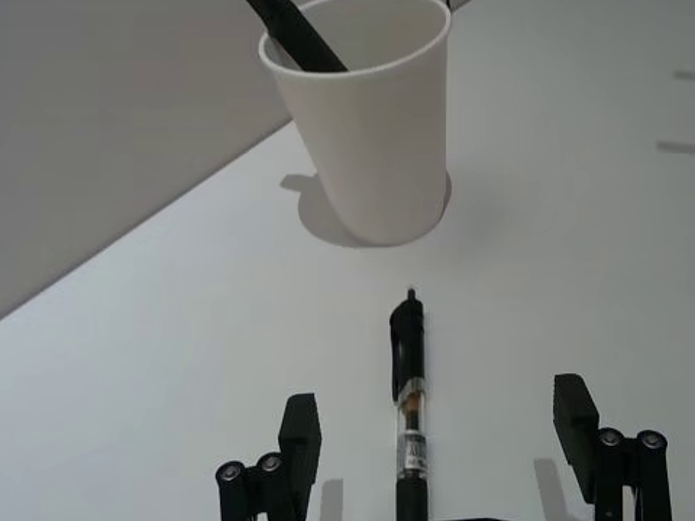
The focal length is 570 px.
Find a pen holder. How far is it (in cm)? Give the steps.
Pixel: (367, 116)
Edge pixels: (290, 113), (447, 118)
Span in pixels = sqrt((447 - 290)**2 + (118 - 113)**2) = 157 px
True span ~ 7.6 cm
Depth = focal length * true span / span in pixels = 570 * 7.6 / 157 = 27.6 cm
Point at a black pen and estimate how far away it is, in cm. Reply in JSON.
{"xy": [406, 398], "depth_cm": 24.4}
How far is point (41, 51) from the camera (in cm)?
29.3
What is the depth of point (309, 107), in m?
0.25
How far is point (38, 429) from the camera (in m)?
0.26
